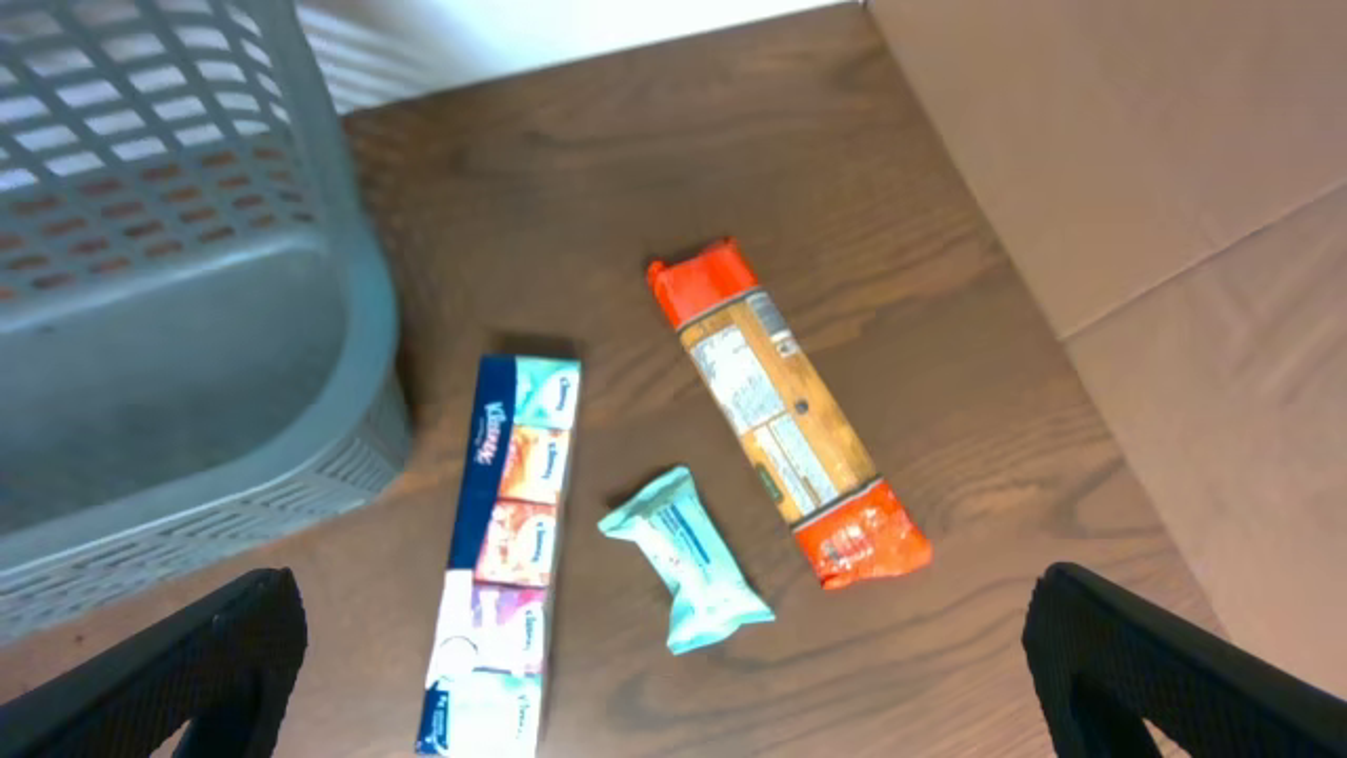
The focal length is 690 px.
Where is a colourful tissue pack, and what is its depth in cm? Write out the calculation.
Location: (489, 653)
Opposite edges: (450, 551), (552, 564)
Size in pixels = √((552 − 450)² + (564 − 551)²) = 103 px
Physical size ≈ 6.8 cm
Depth = focal length × physical size ÷ size in pixels = 690 × 6.8 ÷ 103 = 45.6 cm
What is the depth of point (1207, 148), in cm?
45.4
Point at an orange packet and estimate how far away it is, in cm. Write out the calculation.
Location: (857, 535)
Opposite edges: (682, 263), (884, 576)
Size in pixels = √((884 − 682)² + (576 − 263)²) = 373 px
Physical size ≈ 29.3 cm
Depth = focal length × physical size ÷ size in pixels = 690 × 29.3 ÷ 373 = 54.2 cm
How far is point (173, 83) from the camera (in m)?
0.400
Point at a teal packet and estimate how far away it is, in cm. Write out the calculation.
Location: (661, 519)
Opposite edges: (639, 493), (725, 637)
Size in pixels = √((725 − 639)² + (637 − 493)²) = 168 px
Physical size ≈ 11.9 cm
Depth = focal length × physical size ÷ size in pixels = 690 × 11.9 ÷ 168 = 48.9 cm
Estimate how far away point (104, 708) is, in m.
0.062
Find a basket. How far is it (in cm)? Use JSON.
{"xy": [203, 413], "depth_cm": 48.9}
